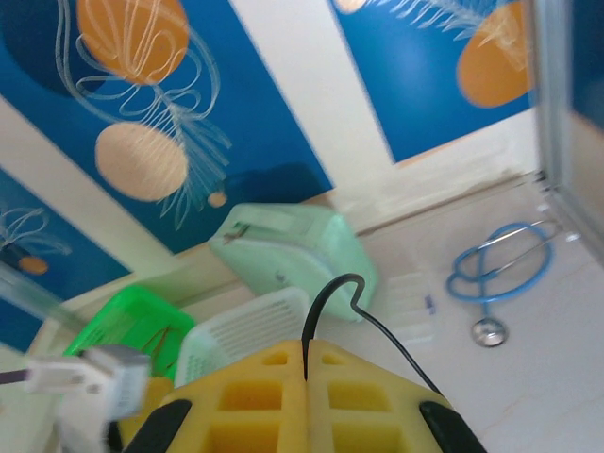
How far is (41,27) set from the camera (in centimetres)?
53.7

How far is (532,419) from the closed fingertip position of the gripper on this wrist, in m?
0.51

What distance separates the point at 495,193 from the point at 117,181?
74.0cm

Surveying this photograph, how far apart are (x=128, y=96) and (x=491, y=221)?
67.1cm

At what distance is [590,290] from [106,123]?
80.8 cm

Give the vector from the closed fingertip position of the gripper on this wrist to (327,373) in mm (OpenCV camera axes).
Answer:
(4, -4, -20)

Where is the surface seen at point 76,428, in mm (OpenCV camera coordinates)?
(-154, 139, 253)

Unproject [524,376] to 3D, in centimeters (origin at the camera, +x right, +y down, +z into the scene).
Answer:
(30.1, 20.1, 49.2)

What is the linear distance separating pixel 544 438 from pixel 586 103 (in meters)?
0.47

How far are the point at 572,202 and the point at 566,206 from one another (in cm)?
1.8

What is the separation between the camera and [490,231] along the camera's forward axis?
2.184 feet

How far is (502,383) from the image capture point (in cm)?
49.9

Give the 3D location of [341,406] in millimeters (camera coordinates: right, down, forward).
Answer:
(8, 35, 73)

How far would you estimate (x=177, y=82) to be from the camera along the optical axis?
0.60 metres

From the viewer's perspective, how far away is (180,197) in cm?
75.6

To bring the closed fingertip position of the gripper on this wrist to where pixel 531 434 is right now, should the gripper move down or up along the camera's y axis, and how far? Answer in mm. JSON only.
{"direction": "down", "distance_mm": 221}

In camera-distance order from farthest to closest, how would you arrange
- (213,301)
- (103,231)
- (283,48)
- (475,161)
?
(213,301) > (103,231) > (475,161) > (283,48)

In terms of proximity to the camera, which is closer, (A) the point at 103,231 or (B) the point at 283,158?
(B) the point at 283,158

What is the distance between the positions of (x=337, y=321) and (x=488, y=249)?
296 mm

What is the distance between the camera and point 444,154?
27.57 inches

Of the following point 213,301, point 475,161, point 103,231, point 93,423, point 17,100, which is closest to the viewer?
point 93,423

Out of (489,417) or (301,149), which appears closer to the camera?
(489,417)

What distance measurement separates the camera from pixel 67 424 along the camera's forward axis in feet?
0.84

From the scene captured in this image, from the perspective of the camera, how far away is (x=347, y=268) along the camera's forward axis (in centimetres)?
58.6

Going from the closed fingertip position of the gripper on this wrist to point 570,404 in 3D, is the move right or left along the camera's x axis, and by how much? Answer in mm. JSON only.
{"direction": "right", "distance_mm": 331}

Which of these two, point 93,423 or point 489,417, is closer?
point 93,423

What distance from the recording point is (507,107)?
0.64 metres
